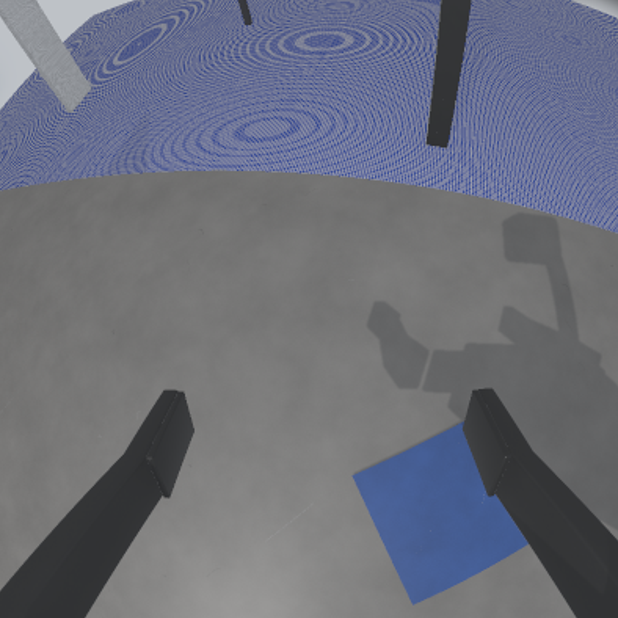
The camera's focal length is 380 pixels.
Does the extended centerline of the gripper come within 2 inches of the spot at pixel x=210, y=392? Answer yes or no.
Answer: no
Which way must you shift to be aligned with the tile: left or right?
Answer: right
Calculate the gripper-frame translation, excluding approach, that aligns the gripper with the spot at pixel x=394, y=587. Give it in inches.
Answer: 1.9 inches to the right, then 7.6 inches down
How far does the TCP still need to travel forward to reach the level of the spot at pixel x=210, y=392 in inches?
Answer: 5.8 inches
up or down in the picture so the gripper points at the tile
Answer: down
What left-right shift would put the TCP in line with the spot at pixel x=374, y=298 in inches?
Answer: 1.5 inches to the right
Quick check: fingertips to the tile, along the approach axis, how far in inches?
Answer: 2.4 inches
